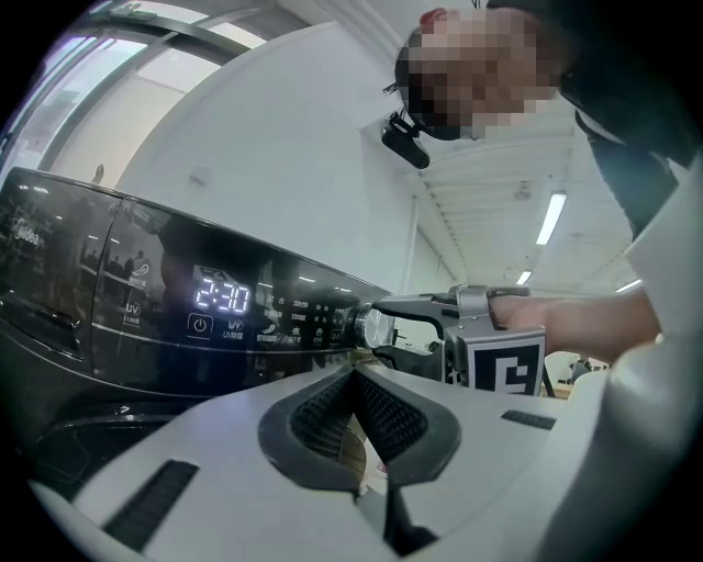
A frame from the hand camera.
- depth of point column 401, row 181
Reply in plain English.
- It's about 1.90m away.
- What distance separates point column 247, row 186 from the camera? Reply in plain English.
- 0.71m.
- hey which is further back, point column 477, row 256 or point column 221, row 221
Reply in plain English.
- Point column 477, row 256 lies farther out.
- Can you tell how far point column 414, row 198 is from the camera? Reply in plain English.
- It's 2.18m away.
